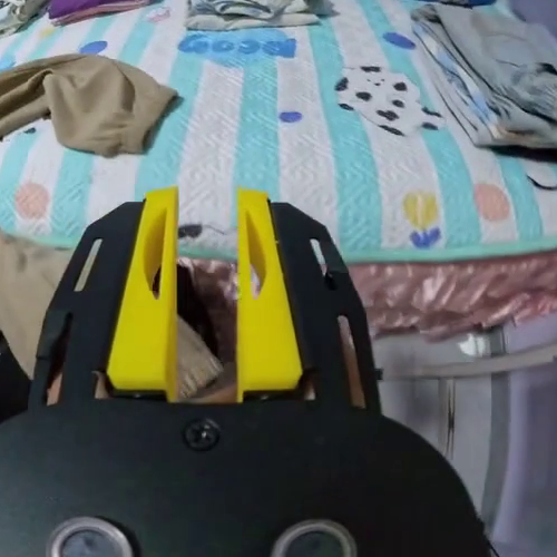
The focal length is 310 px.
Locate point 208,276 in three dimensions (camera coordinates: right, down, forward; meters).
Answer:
(-0.100, -0.001, 0.452)

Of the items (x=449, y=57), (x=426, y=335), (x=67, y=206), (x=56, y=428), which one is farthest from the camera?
(x=426, y=335)

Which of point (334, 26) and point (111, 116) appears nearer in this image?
point (111, 116)

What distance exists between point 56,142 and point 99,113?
0.09 m

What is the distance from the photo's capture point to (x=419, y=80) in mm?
502

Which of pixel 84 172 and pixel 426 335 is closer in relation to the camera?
pixel 84 172

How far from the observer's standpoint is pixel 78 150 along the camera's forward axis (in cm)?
38.5

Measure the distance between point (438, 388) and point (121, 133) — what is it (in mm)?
1016

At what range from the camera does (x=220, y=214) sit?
0.39 m

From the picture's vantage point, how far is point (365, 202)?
40.3 centimetres

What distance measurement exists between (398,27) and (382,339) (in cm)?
81.0

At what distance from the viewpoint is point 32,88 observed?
39.0cm

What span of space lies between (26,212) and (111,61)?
316 mm

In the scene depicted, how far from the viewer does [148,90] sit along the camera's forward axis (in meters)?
0.41

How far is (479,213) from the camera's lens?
411mm

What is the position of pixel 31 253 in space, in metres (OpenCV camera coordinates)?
(-0.313, -0.015, 0.322)

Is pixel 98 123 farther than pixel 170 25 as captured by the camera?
No

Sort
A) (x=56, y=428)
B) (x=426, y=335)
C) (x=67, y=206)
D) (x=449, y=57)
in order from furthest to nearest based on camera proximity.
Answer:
1. (x=426, y=335)
2. (x=449, y=57)
3. (x=67, y=206)
4. (x=56, y=428)

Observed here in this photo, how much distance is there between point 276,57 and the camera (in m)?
0.49

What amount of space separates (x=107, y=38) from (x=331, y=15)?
53.6 centimetres

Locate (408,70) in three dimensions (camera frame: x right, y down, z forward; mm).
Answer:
(278, -380, 507)

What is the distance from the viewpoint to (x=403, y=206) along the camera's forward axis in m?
0.41

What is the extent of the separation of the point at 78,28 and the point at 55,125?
0.43 m
